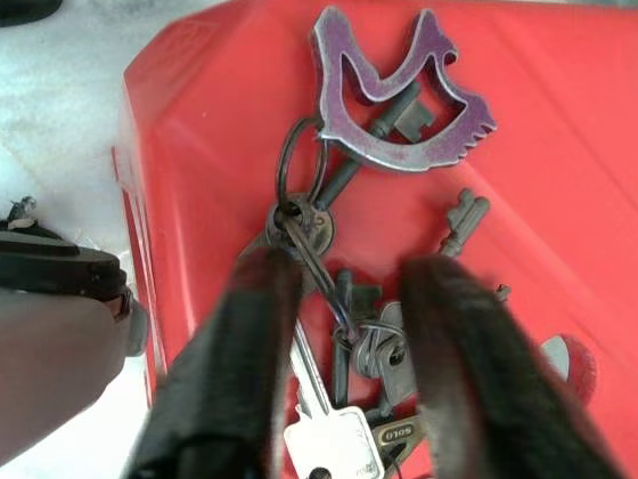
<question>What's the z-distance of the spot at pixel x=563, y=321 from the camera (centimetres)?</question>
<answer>About 13.6cm.</answer>
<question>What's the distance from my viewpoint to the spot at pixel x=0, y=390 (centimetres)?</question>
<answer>About 17.2cm.</answer>
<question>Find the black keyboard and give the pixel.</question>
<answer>I don't see the black keyboard anywhere in the frame.</answer>
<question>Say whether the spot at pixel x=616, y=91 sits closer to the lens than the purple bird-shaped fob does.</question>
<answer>No.</answer>
